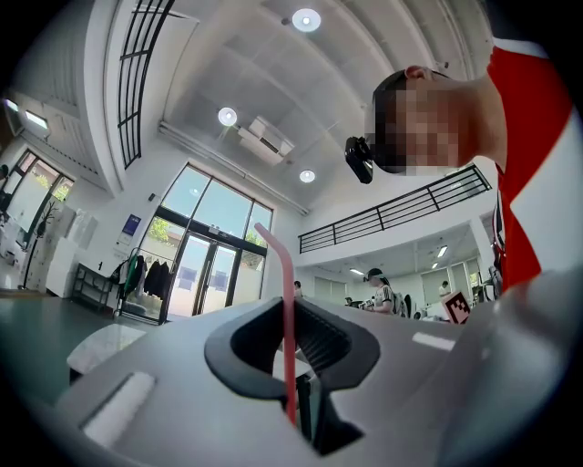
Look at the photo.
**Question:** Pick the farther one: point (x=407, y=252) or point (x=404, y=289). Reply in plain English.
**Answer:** That's point (x=404, y=289).

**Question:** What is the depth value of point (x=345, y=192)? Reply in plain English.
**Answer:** Around 480 cm.

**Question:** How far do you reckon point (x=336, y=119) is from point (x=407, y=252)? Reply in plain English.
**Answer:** 497 cm or so.

